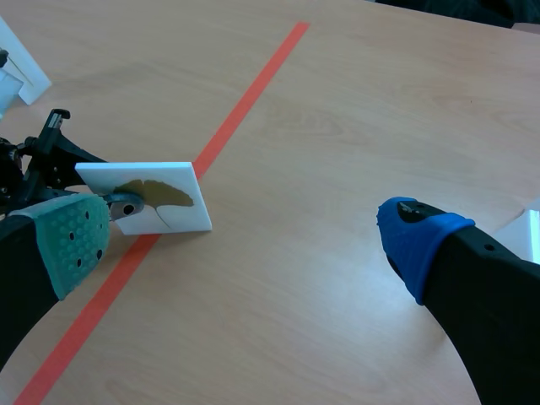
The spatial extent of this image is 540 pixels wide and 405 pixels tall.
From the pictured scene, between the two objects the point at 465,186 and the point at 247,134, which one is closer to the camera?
the point at 465,186

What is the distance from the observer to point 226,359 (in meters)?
0.278

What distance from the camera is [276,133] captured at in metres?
0.404

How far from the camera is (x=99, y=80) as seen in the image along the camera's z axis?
0.470 metres

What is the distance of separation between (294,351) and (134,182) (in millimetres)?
194

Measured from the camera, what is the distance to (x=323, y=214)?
34.4 centimetres

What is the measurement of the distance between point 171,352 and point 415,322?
0.699ft

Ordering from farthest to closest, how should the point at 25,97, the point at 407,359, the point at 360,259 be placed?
the point at 25,97 > the point at 360,259 > the point at 407,359

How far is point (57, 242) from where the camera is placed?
88 millimetres

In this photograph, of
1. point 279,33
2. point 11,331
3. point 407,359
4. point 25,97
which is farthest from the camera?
point 279,33

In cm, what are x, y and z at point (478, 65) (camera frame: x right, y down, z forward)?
(28.3, -18.9, 45.3)

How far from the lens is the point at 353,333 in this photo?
28.4 centimetres

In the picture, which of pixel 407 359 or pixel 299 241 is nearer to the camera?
pixel 407 359

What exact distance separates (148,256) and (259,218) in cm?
11.7

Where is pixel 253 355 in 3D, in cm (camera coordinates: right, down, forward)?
(-1.8, 13.1, 27.8)

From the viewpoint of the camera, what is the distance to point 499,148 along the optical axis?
379 millimetres

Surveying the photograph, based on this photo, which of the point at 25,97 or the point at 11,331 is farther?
the point at 25,97

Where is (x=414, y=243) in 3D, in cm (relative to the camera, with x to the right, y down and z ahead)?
(4.0, 1.2, 9.5)

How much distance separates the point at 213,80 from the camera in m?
0.459

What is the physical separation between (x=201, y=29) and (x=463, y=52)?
0.397 metres

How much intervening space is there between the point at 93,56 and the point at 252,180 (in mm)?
349

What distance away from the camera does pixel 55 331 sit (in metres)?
0.294

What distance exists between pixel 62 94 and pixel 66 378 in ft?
1.218
